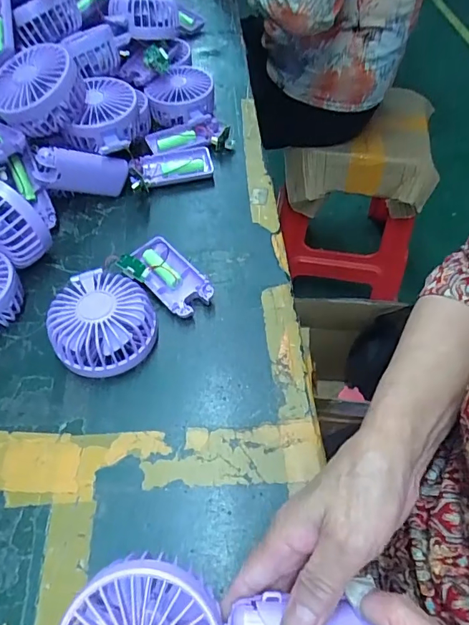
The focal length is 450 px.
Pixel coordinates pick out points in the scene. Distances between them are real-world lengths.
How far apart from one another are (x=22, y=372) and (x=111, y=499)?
140 mm

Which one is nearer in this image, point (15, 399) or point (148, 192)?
point (15, 399)

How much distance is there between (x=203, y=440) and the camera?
352 millimetres

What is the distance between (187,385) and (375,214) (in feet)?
4.373

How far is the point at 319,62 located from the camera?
0.852 m

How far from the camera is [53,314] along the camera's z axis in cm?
36.7

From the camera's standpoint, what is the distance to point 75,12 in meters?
0.510

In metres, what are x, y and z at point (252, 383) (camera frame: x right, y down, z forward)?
(0.015, 0.059, 0.377)

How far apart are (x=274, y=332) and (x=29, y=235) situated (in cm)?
24.1

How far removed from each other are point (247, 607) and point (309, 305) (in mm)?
732

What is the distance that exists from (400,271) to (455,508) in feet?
3.297

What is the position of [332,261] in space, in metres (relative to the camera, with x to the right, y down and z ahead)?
(0.265, -0.139, 1.219)

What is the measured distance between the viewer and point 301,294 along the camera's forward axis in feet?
4.268

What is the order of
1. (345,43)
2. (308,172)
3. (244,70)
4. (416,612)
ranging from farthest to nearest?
(308,172) > (345,43) > (244,70) > (416,612)

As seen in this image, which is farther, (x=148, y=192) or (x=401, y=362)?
(x=148, y=192)

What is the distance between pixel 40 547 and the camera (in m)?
0.311

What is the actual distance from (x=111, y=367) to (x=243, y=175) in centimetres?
29.0

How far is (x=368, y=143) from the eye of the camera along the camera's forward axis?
3.293 feet

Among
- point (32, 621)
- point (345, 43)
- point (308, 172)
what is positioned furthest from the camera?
point (308, 172)

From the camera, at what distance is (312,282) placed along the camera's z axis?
128.0 cm

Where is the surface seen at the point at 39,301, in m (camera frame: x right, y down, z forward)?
(-0.188, -0.011, 0.437)

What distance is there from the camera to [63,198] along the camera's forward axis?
1.663ft

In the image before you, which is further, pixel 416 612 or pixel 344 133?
pixel 344 133
